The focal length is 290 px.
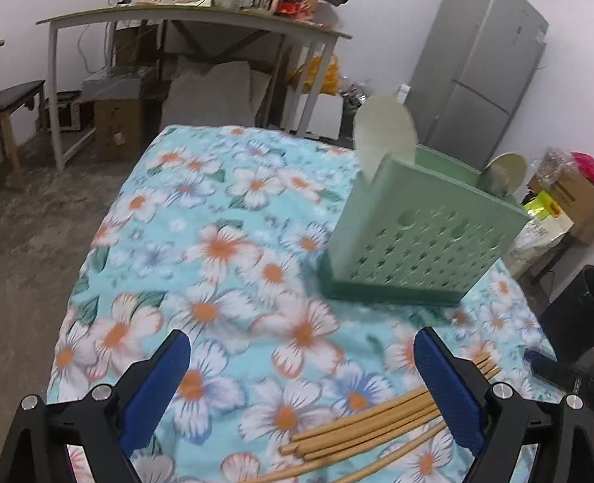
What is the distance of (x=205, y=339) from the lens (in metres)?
0.190

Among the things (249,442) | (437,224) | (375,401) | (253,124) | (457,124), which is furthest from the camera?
(457,124)

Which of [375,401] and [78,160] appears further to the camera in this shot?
[78,160]

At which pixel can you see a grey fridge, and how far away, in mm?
(482,65), 1369 mm

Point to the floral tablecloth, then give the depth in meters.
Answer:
(225, 255), 0.253 meters

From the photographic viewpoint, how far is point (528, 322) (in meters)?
0.309

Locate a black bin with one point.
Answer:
(586, 312)

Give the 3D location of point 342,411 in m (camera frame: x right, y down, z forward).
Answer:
(0.032, 0.122, 0.183)

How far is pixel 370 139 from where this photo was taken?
0.206 meters

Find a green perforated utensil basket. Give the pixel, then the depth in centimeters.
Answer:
(420, 241), 23.3 centimeters

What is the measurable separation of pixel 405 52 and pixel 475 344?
7.763 ft

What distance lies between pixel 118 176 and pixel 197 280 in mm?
1165

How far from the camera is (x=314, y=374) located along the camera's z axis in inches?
7.85

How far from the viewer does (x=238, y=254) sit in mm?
255

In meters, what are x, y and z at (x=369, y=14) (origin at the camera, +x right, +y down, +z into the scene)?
(0.532, -1.716, 1.658)

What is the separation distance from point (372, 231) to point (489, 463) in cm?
19.1

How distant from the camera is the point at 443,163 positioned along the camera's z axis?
25.2 cm

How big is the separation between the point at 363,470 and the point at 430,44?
2.489 metres

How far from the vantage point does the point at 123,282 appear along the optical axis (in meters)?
0.203

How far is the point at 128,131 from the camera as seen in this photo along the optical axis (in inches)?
43.35

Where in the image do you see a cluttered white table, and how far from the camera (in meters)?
[187,18], 0.707 meters

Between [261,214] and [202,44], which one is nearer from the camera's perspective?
[261,214]
